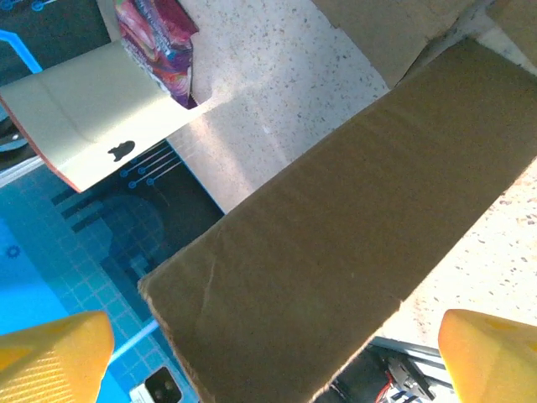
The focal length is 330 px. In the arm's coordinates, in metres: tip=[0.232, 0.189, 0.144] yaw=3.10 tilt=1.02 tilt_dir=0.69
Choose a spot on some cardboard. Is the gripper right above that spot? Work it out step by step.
Cardboard: at (265, 306)
Where the gripper would land: (528, 104)
Gap right in the image ≈ -0.004 m
Gap up in the image ≈ 0.009 m (as if seen from straight overhead; perspective puts the point's pixel below the landing spot)
Image right, in the arm's axes = (cos(yaw), sin(yaw)) = (cos(3.10), sin(3.10)) = (-0.999, 0.042)
Image up, in the arm's axes = (-sin(yaw), cos(yaw)) = (-0.042, -0.999)
Move = gap right · image right + gap up · image up = -0.004 · (-0.999, 0.042) + 0.009 · (-0.042, -0.999) = (0.004, -0.009) m
Goal = tip + move = (0.232, 0.189) + (0.004, -0.009) = (0.236, 0.180) m
Distance to move = √(0.004² + (-0.009)²) = 0.010 m
Lined up (within 0.02 m)? 0.010 < 0.02, so yes
